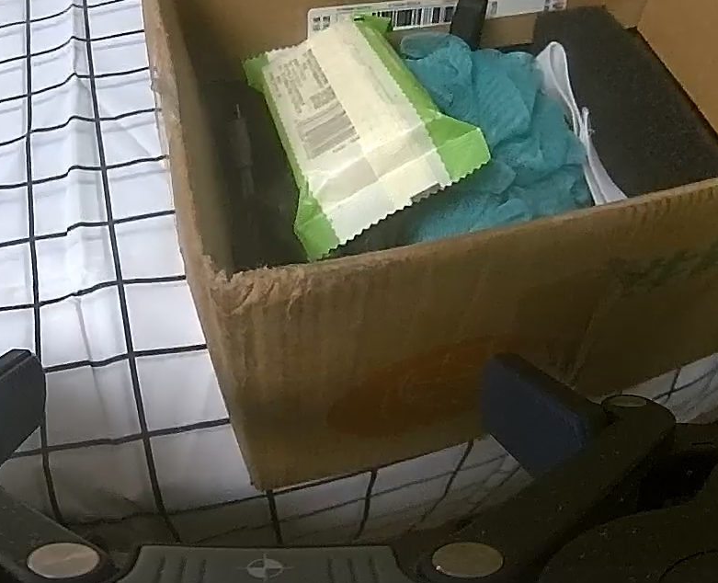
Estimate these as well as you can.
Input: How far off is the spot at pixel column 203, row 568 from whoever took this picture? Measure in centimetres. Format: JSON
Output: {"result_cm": 6.4}
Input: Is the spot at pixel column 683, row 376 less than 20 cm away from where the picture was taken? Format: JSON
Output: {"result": false}
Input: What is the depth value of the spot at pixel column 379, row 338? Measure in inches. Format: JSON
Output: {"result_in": 6.9}
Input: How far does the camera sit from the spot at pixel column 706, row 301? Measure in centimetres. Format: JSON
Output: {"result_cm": 23.3}
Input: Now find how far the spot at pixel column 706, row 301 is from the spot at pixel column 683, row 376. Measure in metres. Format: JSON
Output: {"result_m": 0.086}
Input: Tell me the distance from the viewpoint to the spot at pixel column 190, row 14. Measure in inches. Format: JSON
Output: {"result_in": 9.8}
